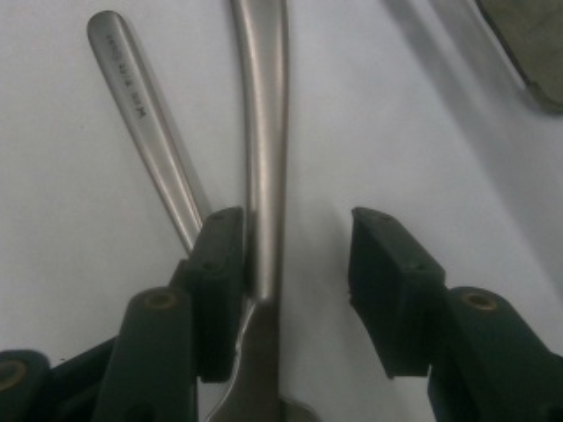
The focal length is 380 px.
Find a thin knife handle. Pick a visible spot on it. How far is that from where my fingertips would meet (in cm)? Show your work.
Where the fingertips would meet: at (293, 233), depth: about 11.2 cm
Thin knife handle: at (109, 34), depth: about 12.2 cm
Forward = object depth - fingertip depth = 12.2 - 11.2 = 1.0 cm
Right of the fingertips: about -5.8 cm
Down from the fingertips: about -6.3 cm
Total distance = sqrt(forward^2 + right^2 + down^2) = sqrt(1.0^2 + (-5.8)^2 + (-6.3)^2) = 8.6 cm
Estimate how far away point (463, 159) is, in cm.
12.0
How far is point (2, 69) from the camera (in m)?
0.123
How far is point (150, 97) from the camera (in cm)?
12.1
